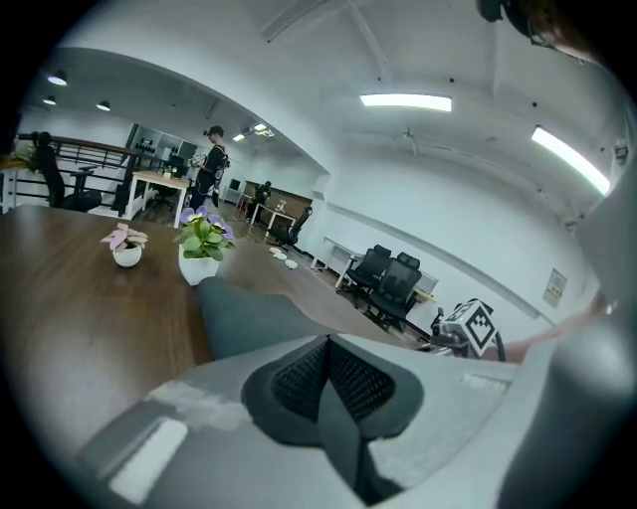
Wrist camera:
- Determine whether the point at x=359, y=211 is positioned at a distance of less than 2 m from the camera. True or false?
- false
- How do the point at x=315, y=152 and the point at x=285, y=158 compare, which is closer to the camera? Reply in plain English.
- The point at x=315, y=152 is nearer the lens.
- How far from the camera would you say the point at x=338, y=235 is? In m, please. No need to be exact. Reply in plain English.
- Its depth is about 3.1 m.
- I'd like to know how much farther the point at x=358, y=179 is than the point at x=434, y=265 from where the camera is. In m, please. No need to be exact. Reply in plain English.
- I'd say 0.8 m.
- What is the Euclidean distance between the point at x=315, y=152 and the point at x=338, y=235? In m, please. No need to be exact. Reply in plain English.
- Estimated: 1.8 m.
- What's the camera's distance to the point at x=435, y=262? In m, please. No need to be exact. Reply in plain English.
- Close to 2.0 m.
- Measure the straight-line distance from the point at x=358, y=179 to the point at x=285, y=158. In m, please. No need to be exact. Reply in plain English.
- Straight line: 2.8 m.
